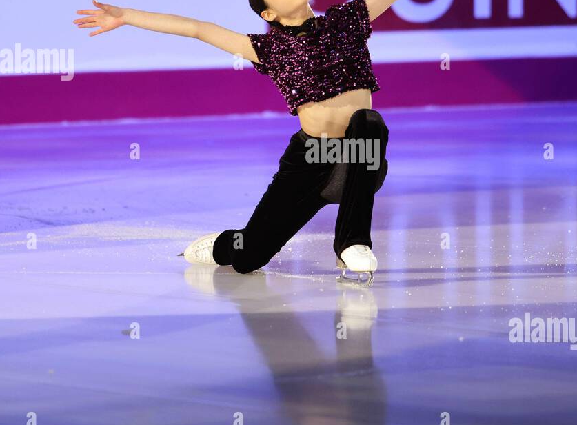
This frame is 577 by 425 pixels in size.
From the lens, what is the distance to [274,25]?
10.7 metres

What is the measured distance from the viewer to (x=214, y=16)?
872 inches

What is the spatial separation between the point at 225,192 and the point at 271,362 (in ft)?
22.3

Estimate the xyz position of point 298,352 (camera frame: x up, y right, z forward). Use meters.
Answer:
(-0.40, 0.03, 8.11)

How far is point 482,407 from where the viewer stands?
6.99 meters

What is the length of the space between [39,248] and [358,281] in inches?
76.3

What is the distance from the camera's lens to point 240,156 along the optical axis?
17772mm

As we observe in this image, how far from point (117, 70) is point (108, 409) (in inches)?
577

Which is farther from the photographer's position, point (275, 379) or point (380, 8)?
point (380, 8)

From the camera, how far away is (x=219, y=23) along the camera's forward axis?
74.6 feet

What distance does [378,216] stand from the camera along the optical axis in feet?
43.2

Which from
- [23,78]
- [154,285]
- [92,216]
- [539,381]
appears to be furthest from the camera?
[23,78]

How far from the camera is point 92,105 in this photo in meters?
21.6

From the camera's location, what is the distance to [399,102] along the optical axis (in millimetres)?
23261

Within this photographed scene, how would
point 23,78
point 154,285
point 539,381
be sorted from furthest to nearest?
point 23,78
point 154,285
point 539,381

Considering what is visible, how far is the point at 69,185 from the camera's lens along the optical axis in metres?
15.3

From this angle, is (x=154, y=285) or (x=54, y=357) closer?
(x=54, y=357)

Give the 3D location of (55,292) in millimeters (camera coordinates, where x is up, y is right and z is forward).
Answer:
(-278, -805, 9903)

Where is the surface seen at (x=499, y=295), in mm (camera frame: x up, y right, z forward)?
(-281, 713, 9648)

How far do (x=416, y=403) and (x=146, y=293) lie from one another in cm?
294

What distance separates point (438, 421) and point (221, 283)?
138 inches

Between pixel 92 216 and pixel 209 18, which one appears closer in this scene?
pixel 92 216

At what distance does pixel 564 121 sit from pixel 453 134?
165 centimetres
